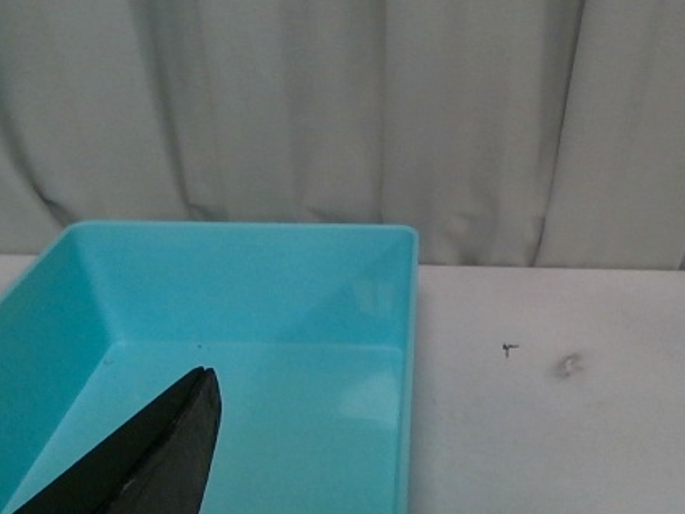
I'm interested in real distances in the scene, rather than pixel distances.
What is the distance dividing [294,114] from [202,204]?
0.123m

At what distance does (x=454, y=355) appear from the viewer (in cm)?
48.8

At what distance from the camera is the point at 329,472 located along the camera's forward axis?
402 mm

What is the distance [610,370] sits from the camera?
465 mm

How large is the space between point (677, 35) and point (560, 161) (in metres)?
0.123

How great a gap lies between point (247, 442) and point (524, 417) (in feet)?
0.596

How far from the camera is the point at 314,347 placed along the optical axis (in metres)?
0.499

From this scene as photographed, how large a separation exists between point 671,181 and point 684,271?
11.1 centimetres

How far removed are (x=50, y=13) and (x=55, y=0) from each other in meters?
0.012

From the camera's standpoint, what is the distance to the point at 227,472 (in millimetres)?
409

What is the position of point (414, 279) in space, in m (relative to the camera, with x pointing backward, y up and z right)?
(-0.403, -0.014, 0.045)

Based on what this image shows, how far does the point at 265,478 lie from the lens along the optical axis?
402 mm

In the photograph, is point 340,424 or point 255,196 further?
point 255,196

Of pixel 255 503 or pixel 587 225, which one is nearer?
pixel 255 503

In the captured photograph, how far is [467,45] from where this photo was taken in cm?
45.1

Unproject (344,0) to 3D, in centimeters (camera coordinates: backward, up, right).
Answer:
(-44.9, 17.7, 0.2)

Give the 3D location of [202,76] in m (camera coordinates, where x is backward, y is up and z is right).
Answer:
(-0.495, 0.134, -0.102)

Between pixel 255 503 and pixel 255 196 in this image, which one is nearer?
pixel 255 503

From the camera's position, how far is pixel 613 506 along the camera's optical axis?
37.1 centimetres

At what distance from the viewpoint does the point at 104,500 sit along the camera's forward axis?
75 mm

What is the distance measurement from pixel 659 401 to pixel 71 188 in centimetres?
49.1
